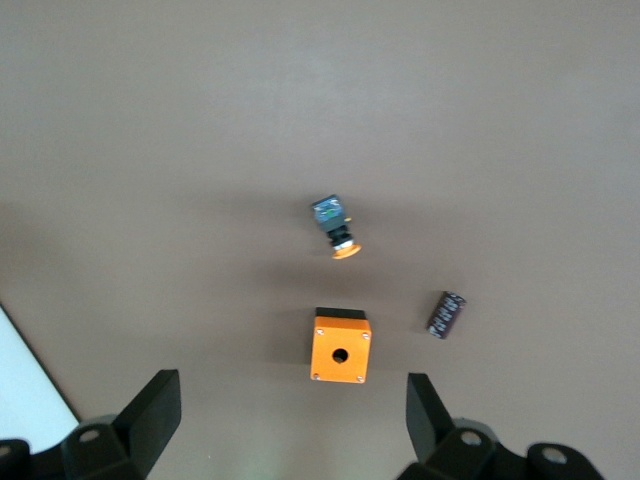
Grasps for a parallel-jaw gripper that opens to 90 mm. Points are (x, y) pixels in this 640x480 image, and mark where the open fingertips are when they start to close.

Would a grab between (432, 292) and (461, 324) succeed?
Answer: Yes

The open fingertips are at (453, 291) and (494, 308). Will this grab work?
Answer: No

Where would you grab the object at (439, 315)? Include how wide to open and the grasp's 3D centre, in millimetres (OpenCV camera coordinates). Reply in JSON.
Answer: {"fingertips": [[418, 310], [469, 318]], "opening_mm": 75, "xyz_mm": [172, 103, 548]}

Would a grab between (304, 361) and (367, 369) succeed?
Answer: Yes

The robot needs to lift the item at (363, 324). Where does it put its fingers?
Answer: [[306, 341], [371, 346]]

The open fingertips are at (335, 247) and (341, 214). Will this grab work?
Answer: No

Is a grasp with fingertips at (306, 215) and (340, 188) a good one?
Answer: Yes

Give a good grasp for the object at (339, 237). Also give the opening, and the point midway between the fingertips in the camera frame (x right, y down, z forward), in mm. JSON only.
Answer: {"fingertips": [[317, 233], [357, 215]], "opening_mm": 58, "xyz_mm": [19, -23, 513]}

